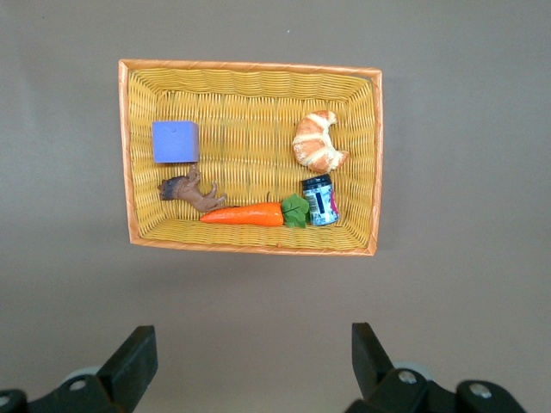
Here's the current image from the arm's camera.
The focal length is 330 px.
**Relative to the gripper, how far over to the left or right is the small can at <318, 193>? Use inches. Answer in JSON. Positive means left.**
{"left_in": -3.1}

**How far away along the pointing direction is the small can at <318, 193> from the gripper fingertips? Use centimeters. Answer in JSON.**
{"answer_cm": 37.2}

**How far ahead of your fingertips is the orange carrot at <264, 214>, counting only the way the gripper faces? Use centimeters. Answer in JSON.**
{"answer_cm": 38.8}

